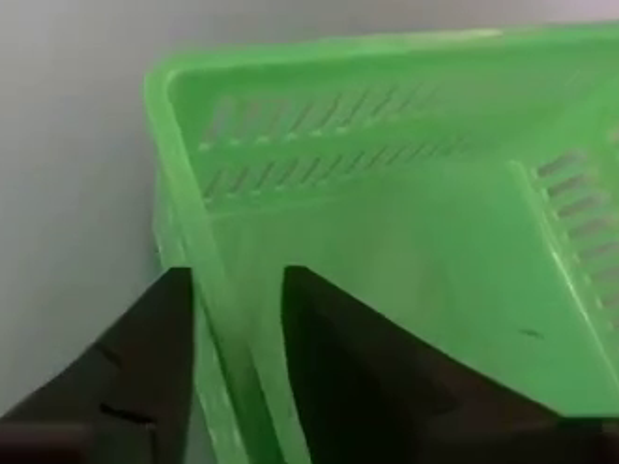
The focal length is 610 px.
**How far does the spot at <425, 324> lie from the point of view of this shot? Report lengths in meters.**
0.171

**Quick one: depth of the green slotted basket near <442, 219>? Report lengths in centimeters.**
18.3

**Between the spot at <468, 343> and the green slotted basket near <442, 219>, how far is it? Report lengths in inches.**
1.4

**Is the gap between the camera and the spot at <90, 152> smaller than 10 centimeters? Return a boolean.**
False

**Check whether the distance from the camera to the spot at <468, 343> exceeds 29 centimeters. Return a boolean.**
False

